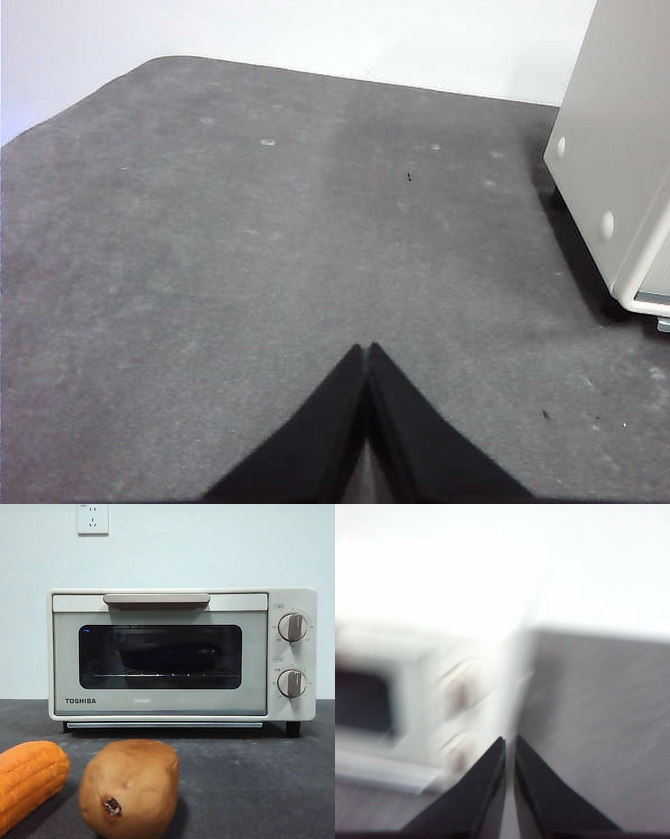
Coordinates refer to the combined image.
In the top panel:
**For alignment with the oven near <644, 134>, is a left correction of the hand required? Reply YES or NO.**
NO

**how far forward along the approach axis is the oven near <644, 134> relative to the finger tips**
Around 192 millimetres forward.

